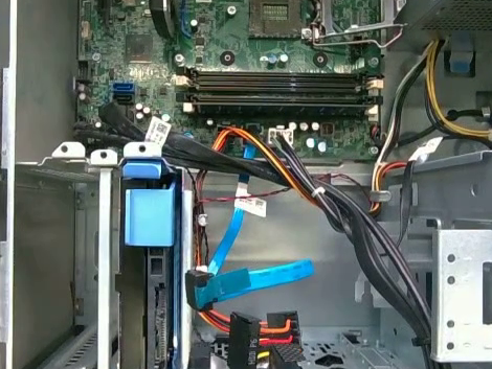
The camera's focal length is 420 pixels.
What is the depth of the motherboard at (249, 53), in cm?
33.8
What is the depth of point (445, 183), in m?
0.242
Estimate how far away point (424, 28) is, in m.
0.303
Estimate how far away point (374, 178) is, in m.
0.319
